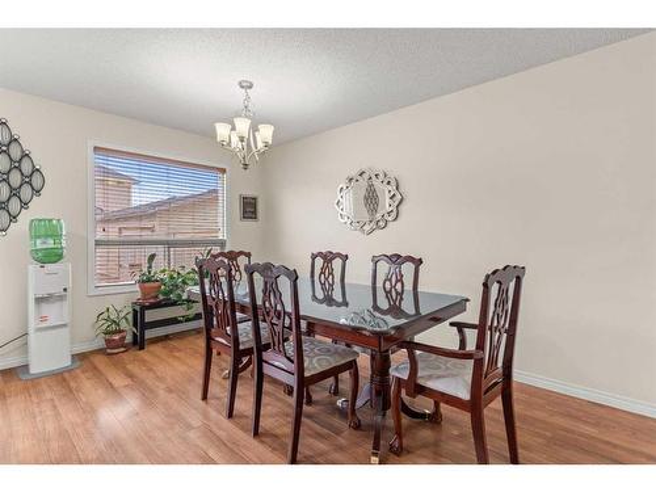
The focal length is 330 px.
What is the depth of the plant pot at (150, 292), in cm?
354.9
